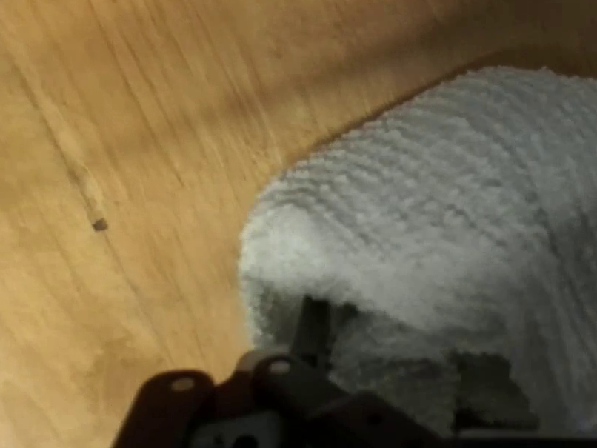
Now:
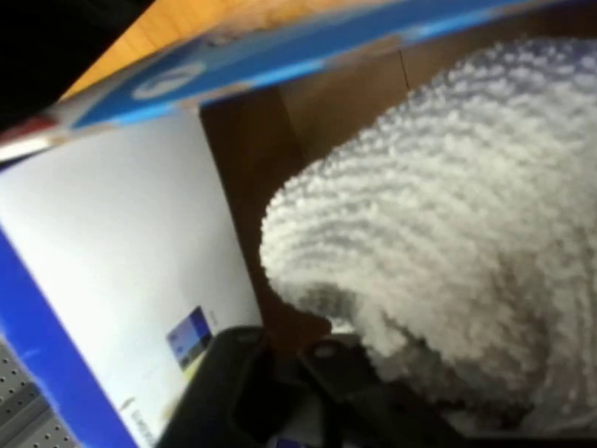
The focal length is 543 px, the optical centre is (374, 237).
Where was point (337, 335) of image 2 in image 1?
on the gripper
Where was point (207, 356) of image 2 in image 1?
on the gripper
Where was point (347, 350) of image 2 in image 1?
on the gripper
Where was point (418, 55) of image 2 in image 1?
out of view
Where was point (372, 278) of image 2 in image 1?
moved
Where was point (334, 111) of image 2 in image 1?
out of view
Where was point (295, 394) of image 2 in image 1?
on the gripper
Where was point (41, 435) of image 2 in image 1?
out of view
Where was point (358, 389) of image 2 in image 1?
on the gripper
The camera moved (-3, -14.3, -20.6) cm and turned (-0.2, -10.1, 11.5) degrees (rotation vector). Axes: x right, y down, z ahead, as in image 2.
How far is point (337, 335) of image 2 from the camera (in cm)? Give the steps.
In image 1: it moves with the camera, so can't triangulate
Depth: about 13.1 cm
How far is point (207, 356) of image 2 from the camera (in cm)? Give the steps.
In image 1: it moves with the camera, so can't triangulate
Depth: about 11.8 cm
